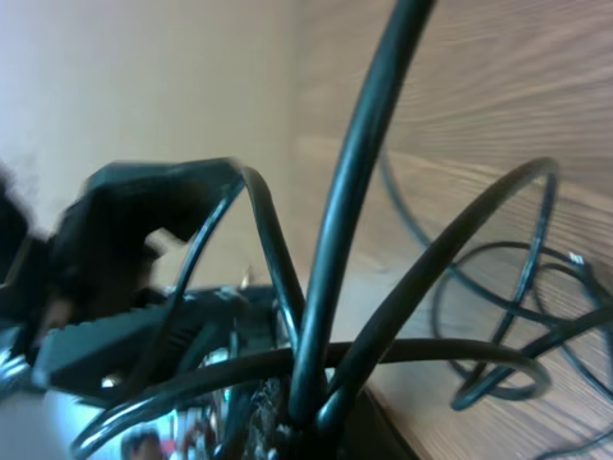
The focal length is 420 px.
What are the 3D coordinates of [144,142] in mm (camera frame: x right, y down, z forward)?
(-334, -182, 875)

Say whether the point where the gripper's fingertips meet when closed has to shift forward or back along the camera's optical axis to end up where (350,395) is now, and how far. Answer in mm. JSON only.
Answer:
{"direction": "back", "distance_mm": 18}

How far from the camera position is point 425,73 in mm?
484

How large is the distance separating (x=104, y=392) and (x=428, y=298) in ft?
1.256

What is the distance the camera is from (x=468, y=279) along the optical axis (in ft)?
1.371

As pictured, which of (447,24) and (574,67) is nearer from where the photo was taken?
(574,67)

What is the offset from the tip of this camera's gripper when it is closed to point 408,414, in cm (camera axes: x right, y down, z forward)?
(12.7, 20.3, 43.2)

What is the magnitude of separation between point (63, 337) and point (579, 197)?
339mm

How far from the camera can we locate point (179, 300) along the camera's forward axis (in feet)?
0.566

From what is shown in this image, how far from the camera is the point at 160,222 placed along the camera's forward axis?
25.6 cm

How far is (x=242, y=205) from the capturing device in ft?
3.210

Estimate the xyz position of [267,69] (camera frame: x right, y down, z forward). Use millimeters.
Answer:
(-87, -362, 936)

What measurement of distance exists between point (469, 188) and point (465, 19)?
0.575 ft

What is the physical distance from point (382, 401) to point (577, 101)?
456mm

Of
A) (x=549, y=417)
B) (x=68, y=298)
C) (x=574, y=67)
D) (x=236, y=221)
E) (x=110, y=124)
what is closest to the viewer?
(x=68, y=298)

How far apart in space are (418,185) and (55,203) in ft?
2.380

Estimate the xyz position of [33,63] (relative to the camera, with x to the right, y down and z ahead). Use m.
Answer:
(-0.497, -0.305, 0.774)

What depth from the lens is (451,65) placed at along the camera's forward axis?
1.441ft

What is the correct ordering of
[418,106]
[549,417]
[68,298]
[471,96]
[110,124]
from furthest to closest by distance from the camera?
[110,124]
[418,106]
[471,96]
[549,417]
[68,298]

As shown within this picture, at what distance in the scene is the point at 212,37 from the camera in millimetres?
877

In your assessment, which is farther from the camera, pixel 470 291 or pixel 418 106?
pixel 418 106

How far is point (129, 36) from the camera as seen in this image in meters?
0.820

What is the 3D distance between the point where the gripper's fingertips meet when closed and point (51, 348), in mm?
130

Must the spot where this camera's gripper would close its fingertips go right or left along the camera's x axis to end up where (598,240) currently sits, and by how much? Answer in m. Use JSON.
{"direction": "right", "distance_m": 0.207}

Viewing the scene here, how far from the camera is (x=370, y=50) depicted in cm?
61.2

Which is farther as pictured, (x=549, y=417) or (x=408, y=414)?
(x=408, y=414)

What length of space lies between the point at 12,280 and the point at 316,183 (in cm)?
67.0
